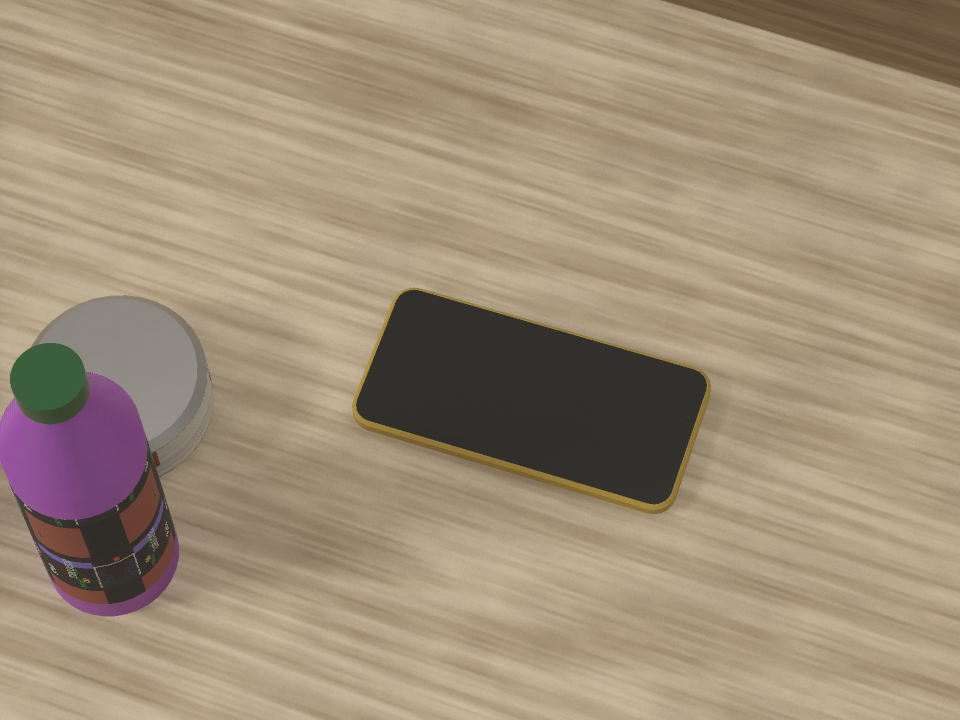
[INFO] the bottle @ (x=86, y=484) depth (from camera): 119cm
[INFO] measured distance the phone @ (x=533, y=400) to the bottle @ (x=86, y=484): 24cm
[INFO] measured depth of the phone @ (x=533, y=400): 134cm
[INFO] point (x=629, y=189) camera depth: 140cm
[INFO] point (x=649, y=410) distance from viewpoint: 134cm
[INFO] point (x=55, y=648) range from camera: 130cm
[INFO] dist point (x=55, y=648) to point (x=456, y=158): 31cm
